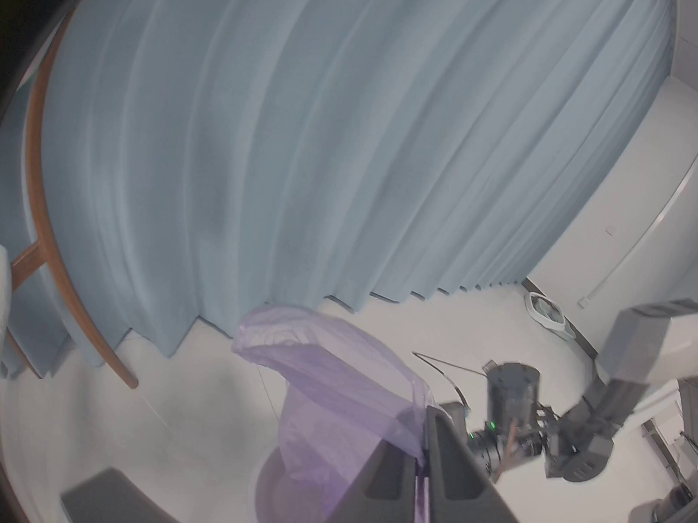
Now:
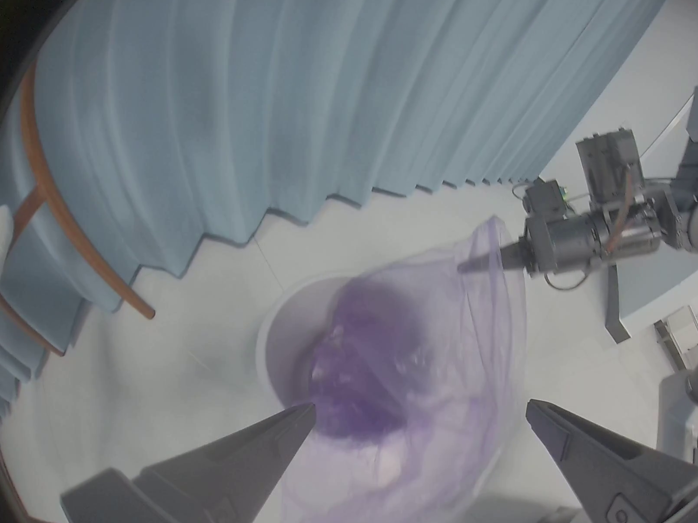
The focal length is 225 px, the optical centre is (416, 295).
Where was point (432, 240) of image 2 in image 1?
[419, 351]
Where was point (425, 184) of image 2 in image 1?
[419, 291]
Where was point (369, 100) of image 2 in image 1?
[378, 218]
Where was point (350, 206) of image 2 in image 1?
[345, 309]
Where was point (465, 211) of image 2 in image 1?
[455, 319]
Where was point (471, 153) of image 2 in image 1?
[466, 263]
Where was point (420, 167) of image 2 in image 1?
[417, 278]
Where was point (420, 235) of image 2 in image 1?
[408, 345]
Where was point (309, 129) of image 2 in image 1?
[317, 246]
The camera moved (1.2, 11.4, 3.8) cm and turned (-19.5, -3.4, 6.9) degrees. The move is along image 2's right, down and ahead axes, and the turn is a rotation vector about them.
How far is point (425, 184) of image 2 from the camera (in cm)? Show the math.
In image 1: (419, 291)
Lens distortion: too large to triangulate
Depth by eye ≈ 90.5 cm
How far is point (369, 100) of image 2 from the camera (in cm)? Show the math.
In image 1: (378, 218)
Lens distortion: too large to triangulate
Depth by eye ≈ 44.8 cm
